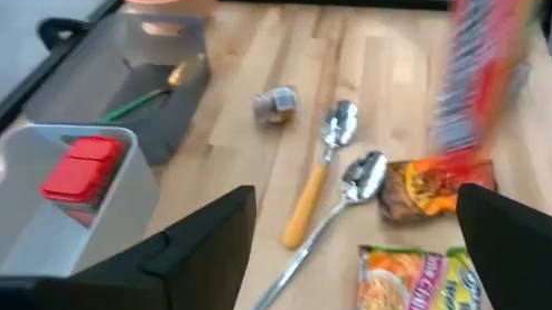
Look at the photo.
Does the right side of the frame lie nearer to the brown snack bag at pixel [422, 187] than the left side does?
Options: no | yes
yes
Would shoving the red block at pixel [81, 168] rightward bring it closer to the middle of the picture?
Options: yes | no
yes
